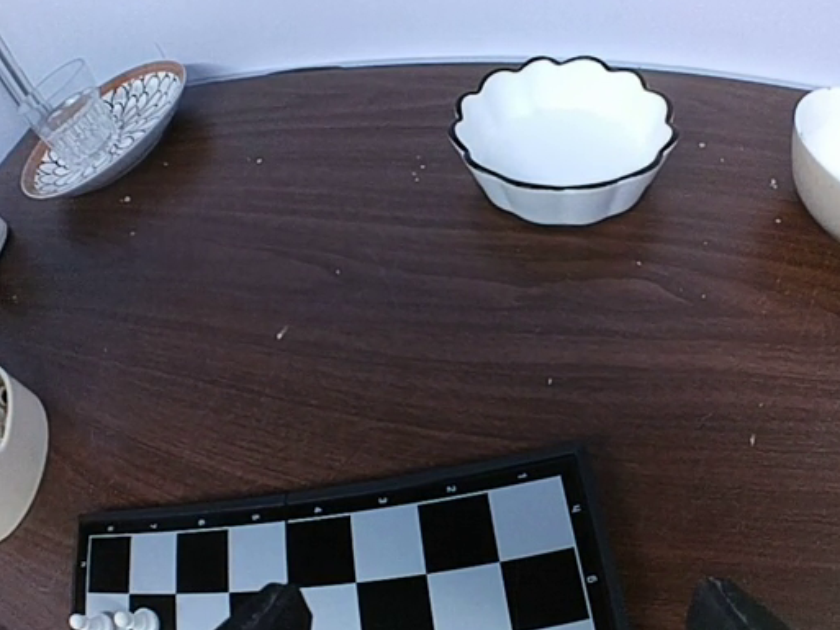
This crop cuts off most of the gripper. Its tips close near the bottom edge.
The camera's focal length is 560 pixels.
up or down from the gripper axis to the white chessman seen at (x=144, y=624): Down.
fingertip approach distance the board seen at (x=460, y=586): 9 cm.
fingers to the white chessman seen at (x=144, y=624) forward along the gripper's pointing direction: 7 cm.
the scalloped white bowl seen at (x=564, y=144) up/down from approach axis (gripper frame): Up: 5 cm.
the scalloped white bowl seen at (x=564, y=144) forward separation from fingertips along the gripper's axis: 32 cm.
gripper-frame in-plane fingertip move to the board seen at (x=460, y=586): Left: 1 cm; down: 10 cm.
